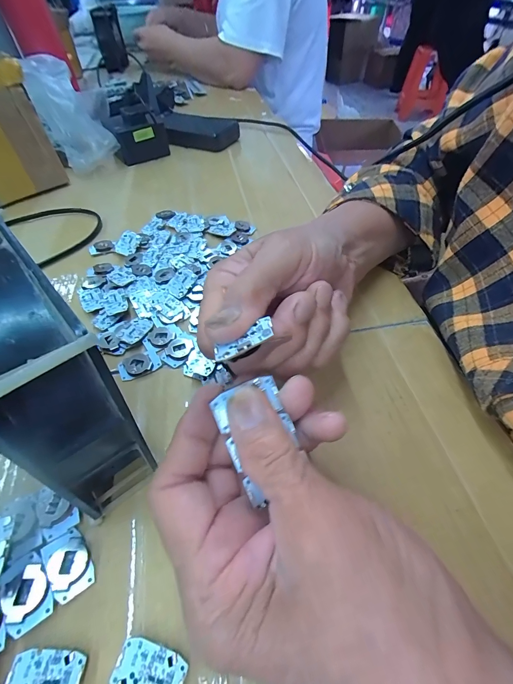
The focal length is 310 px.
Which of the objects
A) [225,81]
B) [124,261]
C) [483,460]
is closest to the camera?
[483,460]

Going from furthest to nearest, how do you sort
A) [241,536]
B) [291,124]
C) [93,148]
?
1. [291,124]
2. [93,148]
3. [241,536]

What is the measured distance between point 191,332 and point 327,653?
20.0 cm

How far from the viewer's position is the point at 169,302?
0.26 meters

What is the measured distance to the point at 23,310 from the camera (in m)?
0.11

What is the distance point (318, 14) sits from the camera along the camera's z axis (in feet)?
2.33

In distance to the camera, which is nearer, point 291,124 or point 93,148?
point 93,148

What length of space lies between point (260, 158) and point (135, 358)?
469 mm

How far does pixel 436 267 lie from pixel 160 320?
0.24m

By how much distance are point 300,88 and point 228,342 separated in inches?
37.23

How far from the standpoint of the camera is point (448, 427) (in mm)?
200

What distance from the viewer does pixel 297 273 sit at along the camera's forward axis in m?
0.17

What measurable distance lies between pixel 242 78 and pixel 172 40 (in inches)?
9.44

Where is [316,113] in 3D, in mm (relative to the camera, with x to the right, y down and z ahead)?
(173, -653, 878)

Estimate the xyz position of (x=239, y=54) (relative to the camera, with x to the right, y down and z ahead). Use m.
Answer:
(-0.037, -0.628, 0.670)

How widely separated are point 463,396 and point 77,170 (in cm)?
51.4

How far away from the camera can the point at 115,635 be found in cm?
13.9

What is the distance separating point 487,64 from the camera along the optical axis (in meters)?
0.26

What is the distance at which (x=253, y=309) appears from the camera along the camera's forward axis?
147 millimetres

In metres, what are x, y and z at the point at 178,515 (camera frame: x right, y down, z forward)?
(-0.029, 0.064, 0.113)

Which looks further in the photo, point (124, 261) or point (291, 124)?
point (291, 124)

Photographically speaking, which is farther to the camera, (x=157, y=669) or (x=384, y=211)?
(x=384, y=211)

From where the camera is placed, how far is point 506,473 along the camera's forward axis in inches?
7.12
